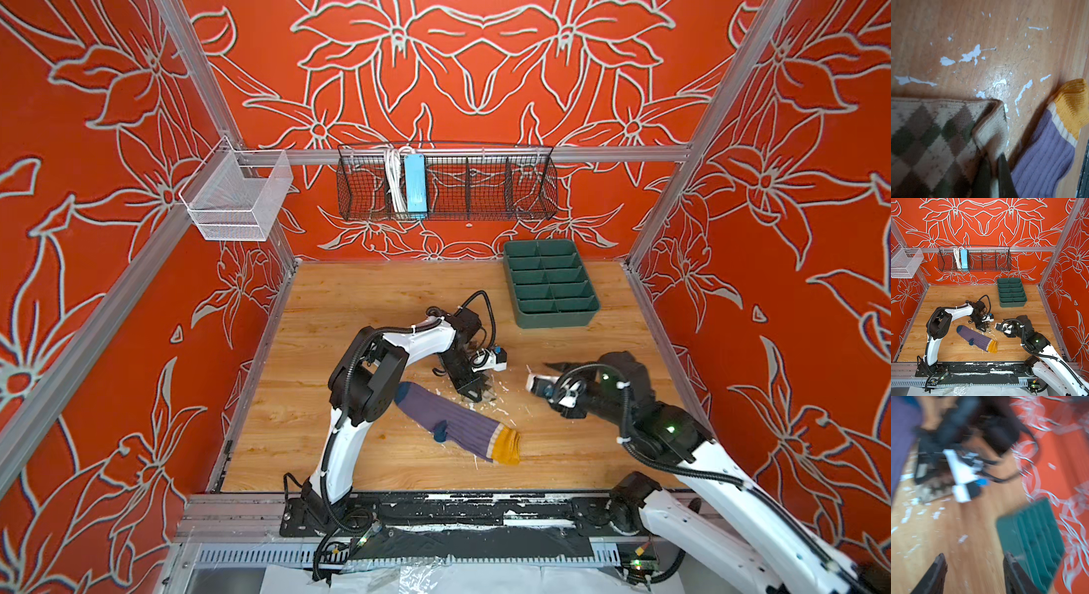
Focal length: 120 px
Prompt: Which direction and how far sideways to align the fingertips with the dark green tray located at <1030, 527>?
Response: Right by 197 mm

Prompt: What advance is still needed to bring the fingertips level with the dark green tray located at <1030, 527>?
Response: Approx. 261 mm

